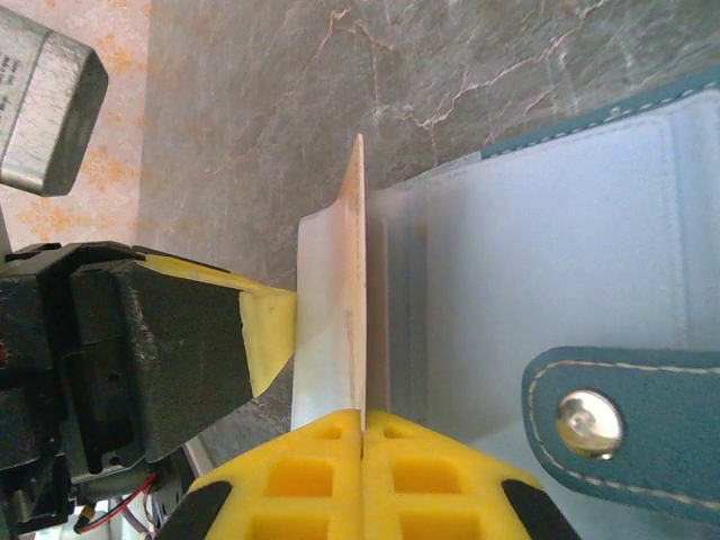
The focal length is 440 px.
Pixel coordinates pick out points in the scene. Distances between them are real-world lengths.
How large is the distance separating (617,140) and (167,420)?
0.136 metres

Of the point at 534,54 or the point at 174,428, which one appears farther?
the point at 174,428

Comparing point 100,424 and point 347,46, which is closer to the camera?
point 100,424

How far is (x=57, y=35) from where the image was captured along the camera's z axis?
0.111 m

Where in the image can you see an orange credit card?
[360, 281]

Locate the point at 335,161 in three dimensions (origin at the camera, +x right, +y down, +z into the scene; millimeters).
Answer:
(-11, -39, 163)

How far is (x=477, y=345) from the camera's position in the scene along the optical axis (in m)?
0.107

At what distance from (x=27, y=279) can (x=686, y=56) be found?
0.143 meters

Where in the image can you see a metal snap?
(591, 420)

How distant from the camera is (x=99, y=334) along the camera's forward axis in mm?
125

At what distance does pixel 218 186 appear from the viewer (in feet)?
0.914

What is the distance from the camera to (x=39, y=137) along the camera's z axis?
11.3 centimetres

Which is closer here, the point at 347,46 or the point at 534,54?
the point at 534,54

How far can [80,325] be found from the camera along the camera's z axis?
0.123m

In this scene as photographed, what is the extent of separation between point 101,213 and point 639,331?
669mm

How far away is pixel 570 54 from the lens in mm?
89

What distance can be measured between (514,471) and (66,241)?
67.1cm

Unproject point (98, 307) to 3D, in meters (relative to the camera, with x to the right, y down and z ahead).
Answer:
(-0.076, 0.012, 0.124)

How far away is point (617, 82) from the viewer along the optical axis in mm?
82
